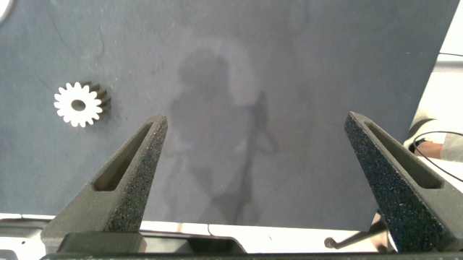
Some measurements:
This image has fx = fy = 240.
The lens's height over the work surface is 31.2 cm.
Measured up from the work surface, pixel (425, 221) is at 26.3 cm.
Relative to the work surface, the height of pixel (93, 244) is 26.0 cm.
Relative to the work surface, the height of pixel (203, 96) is 0.0 cm.
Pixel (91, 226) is 25.5 cm above the work surface.
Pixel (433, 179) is 25.1 cm above the work surface.
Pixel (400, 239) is 25.5 cm above the work surface.
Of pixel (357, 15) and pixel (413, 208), pixel (357, 15) is lower.
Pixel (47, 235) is 25.5 cm above the work surface.
